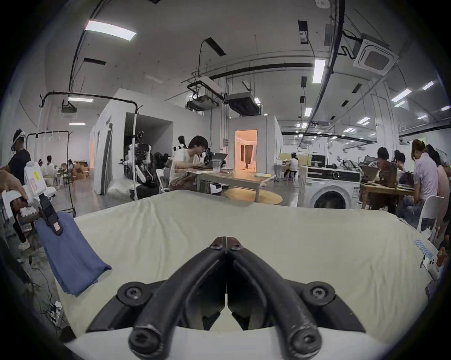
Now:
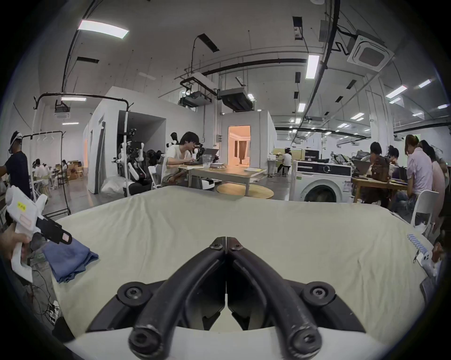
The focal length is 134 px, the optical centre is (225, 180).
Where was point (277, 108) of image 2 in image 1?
[283, 113]
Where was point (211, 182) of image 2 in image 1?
[218, 186]
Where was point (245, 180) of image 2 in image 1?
[255, 185]
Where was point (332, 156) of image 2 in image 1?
[340, 162]
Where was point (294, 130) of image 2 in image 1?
[300, 135]
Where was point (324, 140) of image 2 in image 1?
[330, 145]
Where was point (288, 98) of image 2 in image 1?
[294, 102]
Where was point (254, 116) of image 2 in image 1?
[260, 120]
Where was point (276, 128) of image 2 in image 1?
[282, 132]
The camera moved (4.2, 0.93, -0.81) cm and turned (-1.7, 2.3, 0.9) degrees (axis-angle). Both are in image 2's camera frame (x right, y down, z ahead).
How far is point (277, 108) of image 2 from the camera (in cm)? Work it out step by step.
Same point in image 1: (283, 113)
Lens distortion: too large to triangulate
Estimated depth ≈ 697.3 cm
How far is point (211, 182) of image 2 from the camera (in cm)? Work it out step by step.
Same point in image 1: (218, 186)
Lens distortion: small
Without the rotation = (218, 186) rotated by (1.7, -2.3, -0.9) degrees = (213, 182)
Shift in x = 213 - 211 = 2 px, too small to triangulate
Estimated depth ≈ 317.1 cm
